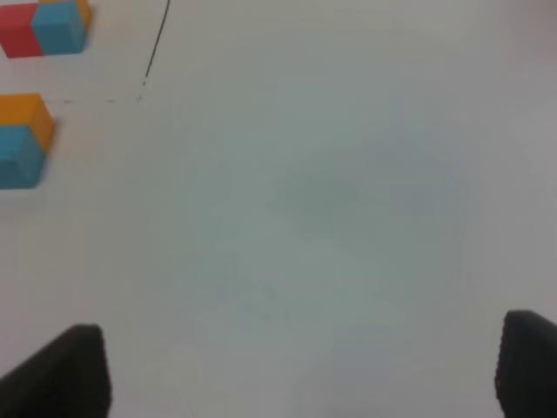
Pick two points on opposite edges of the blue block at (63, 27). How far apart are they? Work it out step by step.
True size ~ 4.7 cm
Edges: (33, 30), (83, 26)
Size in pixels = sqrt((83 - 33)**2 + (30 - 26)**2) = 50 px
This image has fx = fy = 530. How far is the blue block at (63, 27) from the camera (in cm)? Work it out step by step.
Depth = focal length * true size / size in pixels = 530 * 4.7 / 50 = 49.8 cm
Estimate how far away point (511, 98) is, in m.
0.480
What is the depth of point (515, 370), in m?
0.112
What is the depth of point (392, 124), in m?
0.462
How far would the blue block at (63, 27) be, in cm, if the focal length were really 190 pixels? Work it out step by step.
Depth = focal length * true size / size in pixels = 190 * 4.7 / 50 = 17.9 cm
